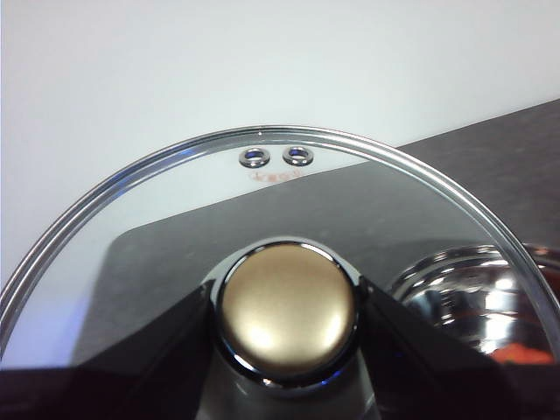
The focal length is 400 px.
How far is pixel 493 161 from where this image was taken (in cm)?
74.6

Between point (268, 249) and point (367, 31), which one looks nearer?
point (268, 249)

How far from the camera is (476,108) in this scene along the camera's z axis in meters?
0.84

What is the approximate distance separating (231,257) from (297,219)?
0.65 m

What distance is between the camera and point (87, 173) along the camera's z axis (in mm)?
767

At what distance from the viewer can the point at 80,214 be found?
18.3 centimetres

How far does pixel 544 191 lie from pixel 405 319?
672 millimetres

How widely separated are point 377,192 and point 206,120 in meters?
0.35

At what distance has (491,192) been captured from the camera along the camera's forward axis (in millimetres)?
679

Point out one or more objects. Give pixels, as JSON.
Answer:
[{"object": "glass lid", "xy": [174, 228]}]

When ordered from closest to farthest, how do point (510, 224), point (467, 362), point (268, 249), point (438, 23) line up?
point (467, 362), point (268, 249), point (510, 224), point (438, 23)

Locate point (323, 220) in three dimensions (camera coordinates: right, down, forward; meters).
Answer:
(0.068, 0.019, 0.736)

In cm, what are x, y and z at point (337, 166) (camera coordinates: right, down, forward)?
(11.1, -9.6, 86.9)

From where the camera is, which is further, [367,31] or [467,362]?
[367,31]

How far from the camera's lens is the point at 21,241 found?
2.712ft

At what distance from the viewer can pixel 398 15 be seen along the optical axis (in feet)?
2.32

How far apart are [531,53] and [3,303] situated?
0.94 m

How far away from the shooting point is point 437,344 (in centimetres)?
8.9
